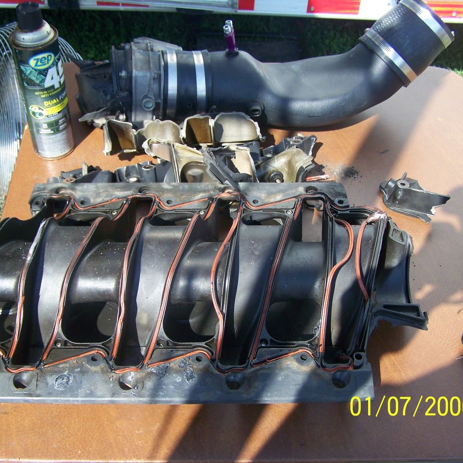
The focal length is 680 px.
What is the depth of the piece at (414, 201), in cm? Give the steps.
Opposite edges: (379, 184), (434, 213)
Physical span ~ 9.3 cm
Span in pixels = sqrt((434 - 379)**2 + (213 - 184)**2) = 62 px
Distance from the camera = focal length * physical span / span in pixels = 680 * 9.3 / 62 = 102.0 cm
